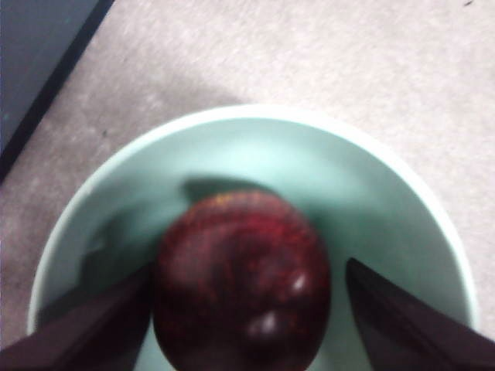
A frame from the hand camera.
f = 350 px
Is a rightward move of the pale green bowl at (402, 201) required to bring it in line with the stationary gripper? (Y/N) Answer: N
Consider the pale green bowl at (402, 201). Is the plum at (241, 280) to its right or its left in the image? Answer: left
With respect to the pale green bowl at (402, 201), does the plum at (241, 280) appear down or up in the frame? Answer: down
